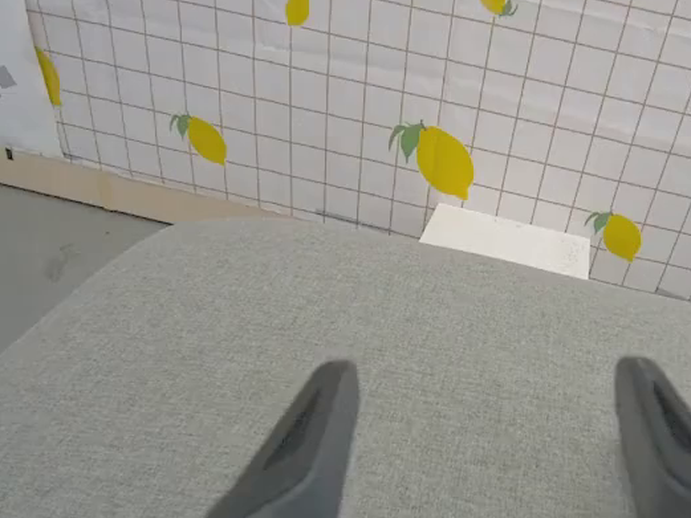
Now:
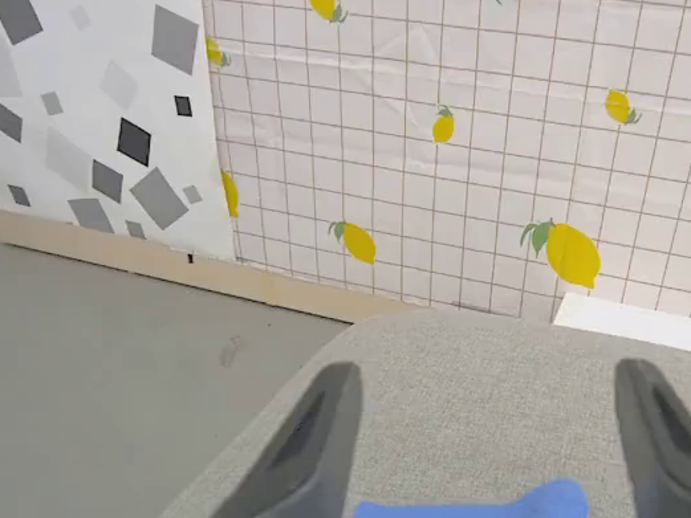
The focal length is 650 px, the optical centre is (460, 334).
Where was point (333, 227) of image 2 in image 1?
[175, 121]
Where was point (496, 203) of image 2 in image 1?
[361, 100]
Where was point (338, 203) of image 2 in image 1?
[180, 93]
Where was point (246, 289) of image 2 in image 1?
[80, 192]
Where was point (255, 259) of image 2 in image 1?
[86, 156]
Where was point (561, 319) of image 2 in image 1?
[433, 232]
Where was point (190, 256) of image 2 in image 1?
[8, 151]
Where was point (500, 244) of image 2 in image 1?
[366, 147]
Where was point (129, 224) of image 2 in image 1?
out of view
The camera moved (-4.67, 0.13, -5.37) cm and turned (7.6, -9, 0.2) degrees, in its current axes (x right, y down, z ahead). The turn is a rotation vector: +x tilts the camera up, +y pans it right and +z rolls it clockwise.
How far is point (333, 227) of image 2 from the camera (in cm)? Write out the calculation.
Same point in image 1: (175, 121)
Lens distortion: small
With the camera's turn undone = (175, 121) rotated by (-7.6, 9, -0.2) degrees = (296, 222)
Parallax in x = 296 - 333 = -37 px
Pixels from centre = 296 - 460 = -164 px
Depth = (focal length · move right - pixels from centre · move ahead) / parallax = (650 · (-4.67) - (-164) · (-5.37)) / (-37) = (-3035.5 - 880.68) / (-37) = -3916.18 / (-37) = 105.8 cm
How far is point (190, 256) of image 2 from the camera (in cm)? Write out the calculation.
Same point in image 1: (8, 151)
Lens distortion: too large to triangulate
Depth ≈ 116.5 cm
